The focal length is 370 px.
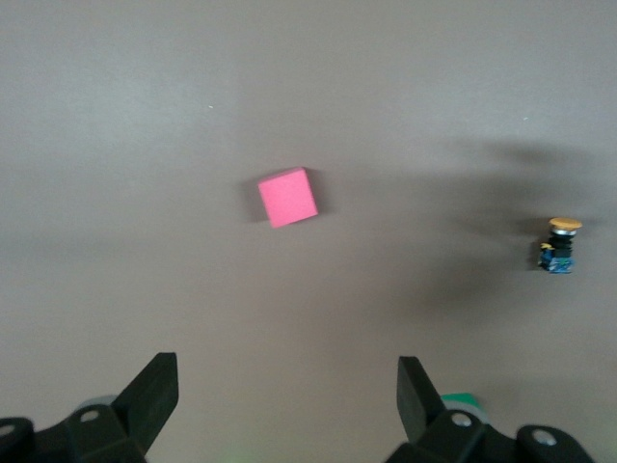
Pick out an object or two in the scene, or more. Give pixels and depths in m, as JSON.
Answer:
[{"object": "button", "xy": [558, 246], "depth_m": 0.540}]

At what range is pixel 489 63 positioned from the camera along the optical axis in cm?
49.9

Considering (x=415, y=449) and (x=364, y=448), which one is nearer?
(x=415, y=449)

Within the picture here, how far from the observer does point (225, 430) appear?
0.613 meters

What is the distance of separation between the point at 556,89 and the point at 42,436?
638 millimetres

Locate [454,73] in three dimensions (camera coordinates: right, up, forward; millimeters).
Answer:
(193, 218, 500)

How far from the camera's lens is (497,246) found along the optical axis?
564 millimetres

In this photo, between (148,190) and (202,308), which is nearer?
(148,190)

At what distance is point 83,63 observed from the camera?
0.469 metres

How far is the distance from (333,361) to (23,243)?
483mm

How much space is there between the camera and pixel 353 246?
550 mm

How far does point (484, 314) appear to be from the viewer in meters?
0.591

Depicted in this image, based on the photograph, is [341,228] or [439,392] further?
[439,392]

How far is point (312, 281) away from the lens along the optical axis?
559mm

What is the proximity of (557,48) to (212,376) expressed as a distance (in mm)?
687

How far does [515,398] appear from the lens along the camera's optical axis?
633mm

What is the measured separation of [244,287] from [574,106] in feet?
1.759

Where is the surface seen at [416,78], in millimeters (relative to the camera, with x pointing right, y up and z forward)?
(141, 211, 499)
